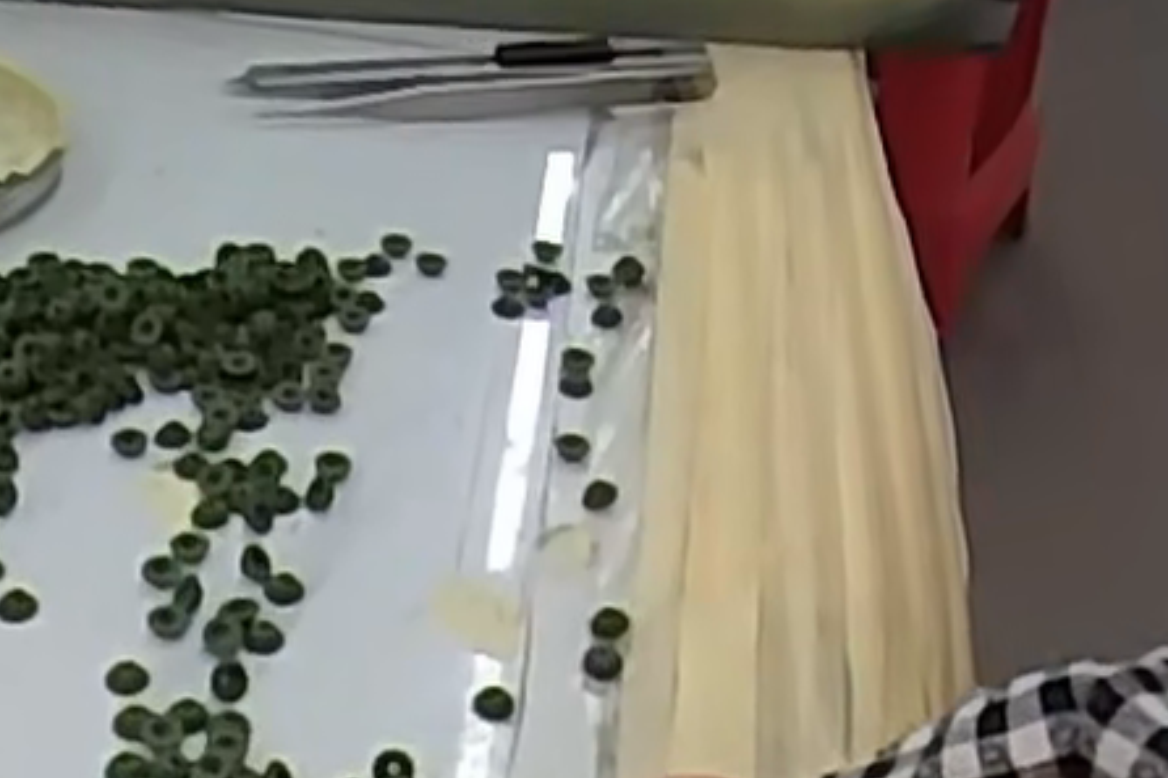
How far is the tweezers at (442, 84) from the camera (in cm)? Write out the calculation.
Opposite edges: (237, 96), (712, 59)
Actual size across the line of sight: about 12.9 cm
Size in the image = sqrt((712 - 237)^2 + (96 - 59)^2) = 476 px
Focal length: about 1870 px
Depth = focal length * actual size / size in the image = 1870 * 12.9 / 476 = 50.7 cm
